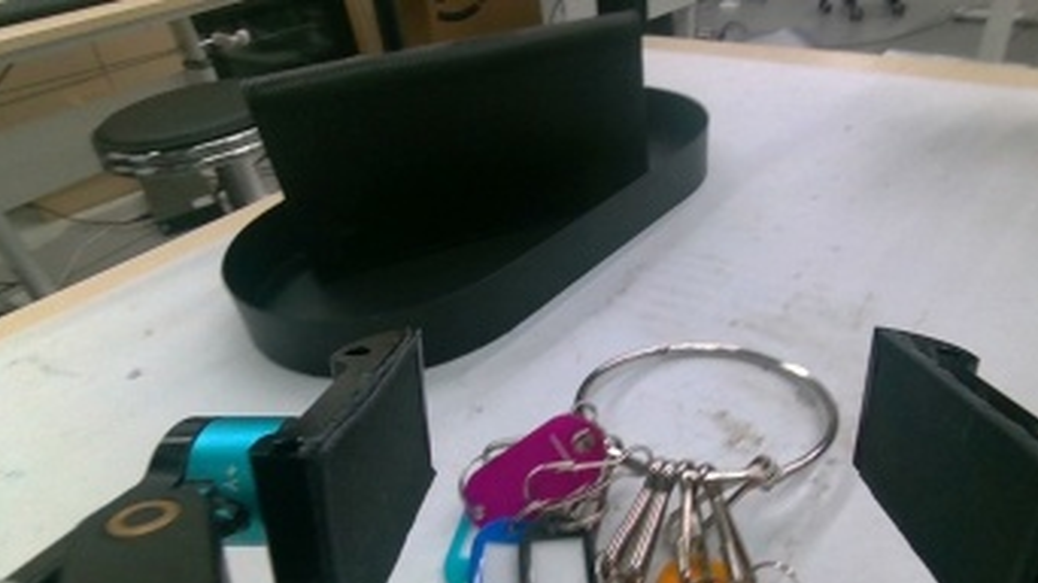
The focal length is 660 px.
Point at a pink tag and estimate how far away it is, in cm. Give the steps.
Pixel: (547, 466)
Edges: (469, 502), (602, 436)
Apparent size = √((602 - 469)² + (502 - 436)²) = 148 px
Physical size ≈ 4.4 cm
Depth = focal length · physical size / apparent size = 660 · 4.4 / 148 = 19.6 cm
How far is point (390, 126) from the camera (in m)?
0.305
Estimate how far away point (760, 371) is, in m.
0.252
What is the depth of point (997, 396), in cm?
8.2
